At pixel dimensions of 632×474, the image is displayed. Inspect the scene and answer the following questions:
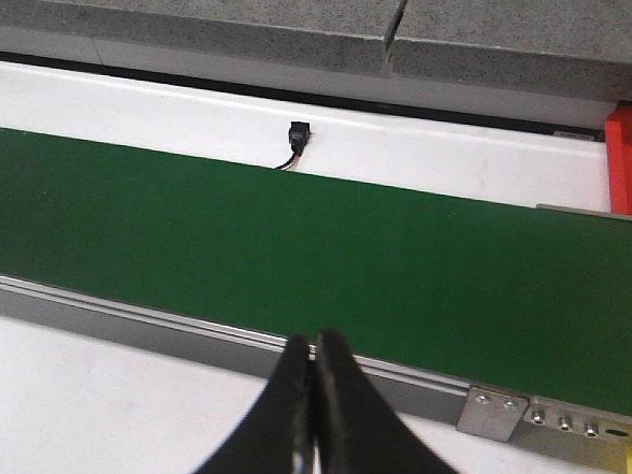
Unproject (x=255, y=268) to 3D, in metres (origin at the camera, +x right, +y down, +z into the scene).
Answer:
(-0.043, 0.022, 0.377)

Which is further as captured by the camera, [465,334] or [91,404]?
[91,404]

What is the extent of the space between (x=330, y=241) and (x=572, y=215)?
17.7 cm

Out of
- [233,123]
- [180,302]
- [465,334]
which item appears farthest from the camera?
[233,123]

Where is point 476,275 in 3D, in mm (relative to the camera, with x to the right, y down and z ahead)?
(109, 26, 362)

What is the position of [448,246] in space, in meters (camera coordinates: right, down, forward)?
(0.094, 0.007, 0.378)

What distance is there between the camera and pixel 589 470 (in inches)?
13.65

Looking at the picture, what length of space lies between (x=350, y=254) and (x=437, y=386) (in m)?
0.107

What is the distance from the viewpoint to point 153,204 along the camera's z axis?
42.3 cm

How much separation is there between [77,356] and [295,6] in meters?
0.395

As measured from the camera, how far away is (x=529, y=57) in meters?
0.480

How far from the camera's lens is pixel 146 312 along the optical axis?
0.364m

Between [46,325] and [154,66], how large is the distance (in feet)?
1.123

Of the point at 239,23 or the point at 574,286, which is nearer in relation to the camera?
the point at 574,286

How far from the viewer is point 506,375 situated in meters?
0.317

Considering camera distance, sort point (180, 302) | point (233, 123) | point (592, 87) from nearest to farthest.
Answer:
1. point (180, 302)
2. point (592, 87)
3. point (233, 123)

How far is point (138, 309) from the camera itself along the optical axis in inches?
14.35

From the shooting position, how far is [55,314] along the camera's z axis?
41.2cm

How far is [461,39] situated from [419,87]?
0.067 meters

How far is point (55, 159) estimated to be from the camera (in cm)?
46.7

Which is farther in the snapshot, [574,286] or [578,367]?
[574,286]

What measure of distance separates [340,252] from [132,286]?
0.149 meters

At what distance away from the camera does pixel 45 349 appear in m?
0.425
